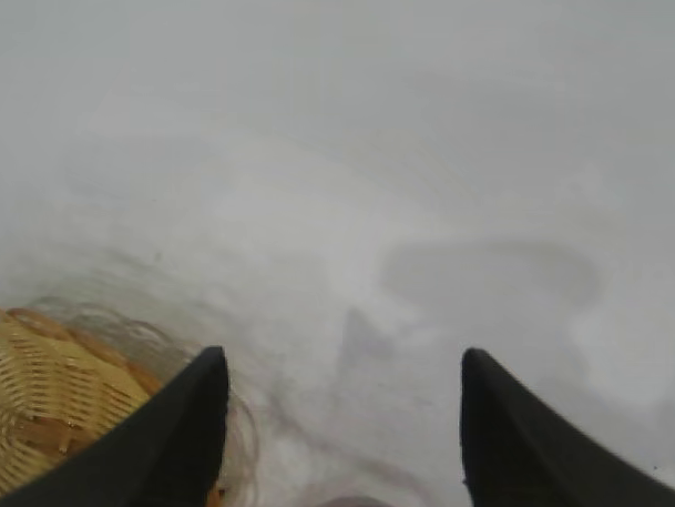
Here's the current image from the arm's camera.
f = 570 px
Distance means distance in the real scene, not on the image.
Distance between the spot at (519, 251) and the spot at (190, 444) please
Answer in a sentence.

Measured point to point, the spot at (519, 251) and the spot at (190, 444) are 16.6 cm apart.

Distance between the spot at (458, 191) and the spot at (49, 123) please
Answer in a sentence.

Measured point to point, the spot at (458, 191) and the spot at (49, 123) are 21.4 cm apart.

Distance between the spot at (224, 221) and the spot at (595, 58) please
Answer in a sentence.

Measured point to point, the spot at (224, 221) and the spot at (595, 58) are 17.4 cm apart.

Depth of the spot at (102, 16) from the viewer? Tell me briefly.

The spot at (102, 16) is at a depth of 30.2 cm.

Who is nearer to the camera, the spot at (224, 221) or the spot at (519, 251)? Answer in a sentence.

Between the spot at (224, 221) and the spot at (519, 251), the one that comes first in depth is the spot at (519, 251).

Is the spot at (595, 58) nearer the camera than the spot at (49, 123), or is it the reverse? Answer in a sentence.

For the spot at (595, 58) versus the spot at (49, 123), closer to the camera is the spot at (595, 58).

